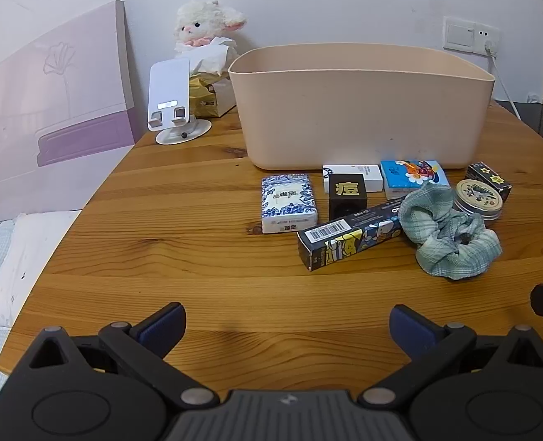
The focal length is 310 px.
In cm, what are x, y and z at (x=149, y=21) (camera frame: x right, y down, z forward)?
(-31.0, -49.7, 61.5)

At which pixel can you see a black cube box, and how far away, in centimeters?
(347, 196), 25.0 centimeters

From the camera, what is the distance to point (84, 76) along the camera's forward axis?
625mm

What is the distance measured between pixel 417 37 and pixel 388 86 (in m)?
0.543

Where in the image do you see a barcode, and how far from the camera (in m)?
(328, 231), 0.231 m

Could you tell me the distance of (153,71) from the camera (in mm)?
426

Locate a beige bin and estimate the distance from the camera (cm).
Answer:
[361,106], 27.0 cm

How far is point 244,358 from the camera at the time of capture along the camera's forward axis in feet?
0.599

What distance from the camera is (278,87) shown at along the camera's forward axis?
0.883ft

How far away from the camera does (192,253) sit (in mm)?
266

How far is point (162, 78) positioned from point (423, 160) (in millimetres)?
388

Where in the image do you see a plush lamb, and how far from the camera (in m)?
(205, 23), 0.538 m

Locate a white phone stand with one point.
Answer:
(172, 102)

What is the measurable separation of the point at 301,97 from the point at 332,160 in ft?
0.254

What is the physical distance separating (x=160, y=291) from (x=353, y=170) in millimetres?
218

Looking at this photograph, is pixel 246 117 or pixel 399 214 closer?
pixel 399 214

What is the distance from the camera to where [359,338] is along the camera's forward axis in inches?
7.24

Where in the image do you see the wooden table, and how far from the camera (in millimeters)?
(205,260), 256 millimeters

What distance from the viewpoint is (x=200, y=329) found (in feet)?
0.667

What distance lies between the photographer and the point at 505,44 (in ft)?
1.827

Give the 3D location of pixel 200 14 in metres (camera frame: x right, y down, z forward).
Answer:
(-0.153, -0.428, 0.528)

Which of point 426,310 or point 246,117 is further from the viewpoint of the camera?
point 246,117

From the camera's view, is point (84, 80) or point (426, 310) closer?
point (426, 310)
